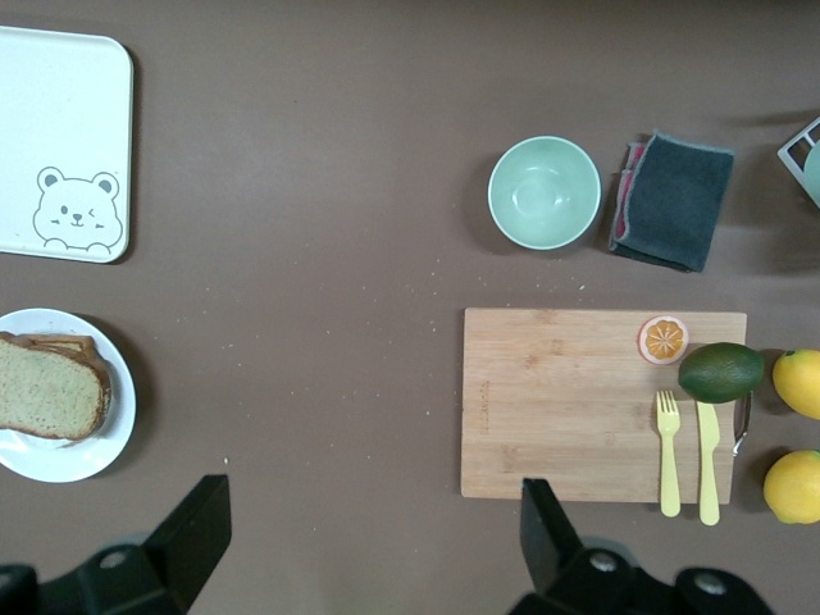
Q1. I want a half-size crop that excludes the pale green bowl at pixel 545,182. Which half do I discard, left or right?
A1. right

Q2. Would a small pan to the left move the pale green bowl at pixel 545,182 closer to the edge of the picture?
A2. yes

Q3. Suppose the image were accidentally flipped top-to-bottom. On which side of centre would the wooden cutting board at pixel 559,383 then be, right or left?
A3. right

